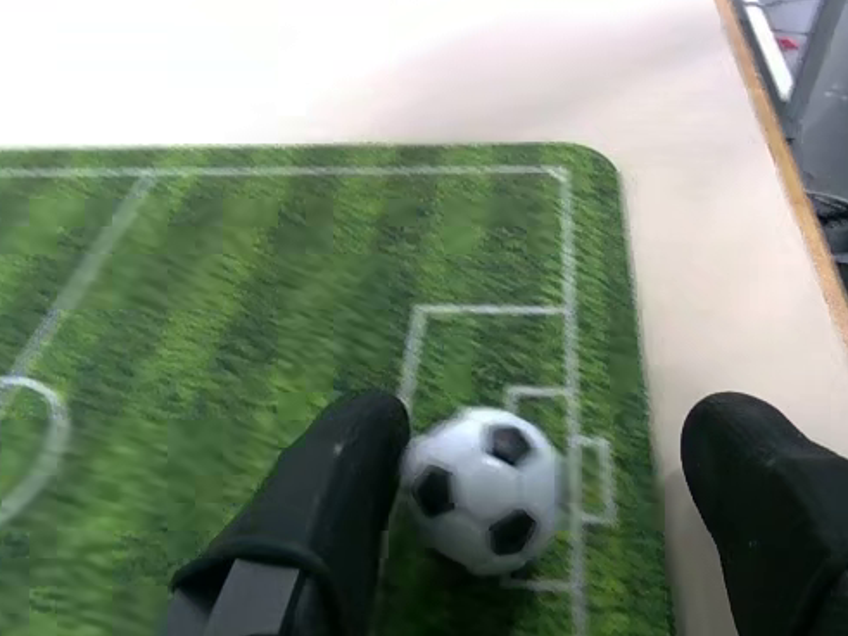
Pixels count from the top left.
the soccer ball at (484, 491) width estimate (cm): 2.1
